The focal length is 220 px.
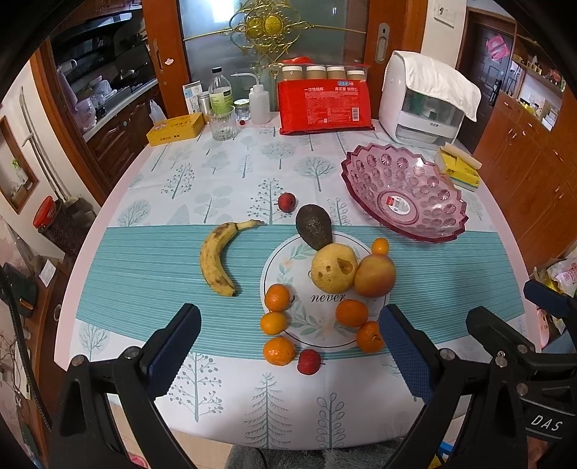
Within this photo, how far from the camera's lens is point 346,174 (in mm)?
373

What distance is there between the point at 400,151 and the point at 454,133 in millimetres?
304

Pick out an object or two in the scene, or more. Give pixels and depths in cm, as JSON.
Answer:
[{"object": "plate", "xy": [318, 317], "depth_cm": 30.7}]

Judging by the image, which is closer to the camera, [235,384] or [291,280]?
[235,384]

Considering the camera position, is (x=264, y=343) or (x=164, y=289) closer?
(x=264, y=343)

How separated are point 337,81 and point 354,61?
0.642 feet

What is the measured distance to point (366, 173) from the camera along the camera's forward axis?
1.438 feet

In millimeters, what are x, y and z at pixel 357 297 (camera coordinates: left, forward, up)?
(-108, 323, -81)

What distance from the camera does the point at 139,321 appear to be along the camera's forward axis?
0.961 ft

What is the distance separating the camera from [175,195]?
0.45m

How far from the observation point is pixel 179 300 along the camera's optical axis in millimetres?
318

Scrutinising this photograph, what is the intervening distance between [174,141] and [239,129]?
0.22 m

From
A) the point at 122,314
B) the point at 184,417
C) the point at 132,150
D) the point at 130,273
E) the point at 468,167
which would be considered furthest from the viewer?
the point at 132,150

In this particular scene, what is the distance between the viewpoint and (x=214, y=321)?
302mm

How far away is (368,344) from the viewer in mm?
254

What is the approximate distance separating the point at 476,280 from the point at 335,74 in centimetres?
62.8

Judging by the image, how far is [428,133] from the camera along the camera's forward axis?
1.713ft

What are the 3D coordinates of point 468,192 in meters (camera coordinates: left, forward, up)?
(-0.520, 0.467, 0.148)
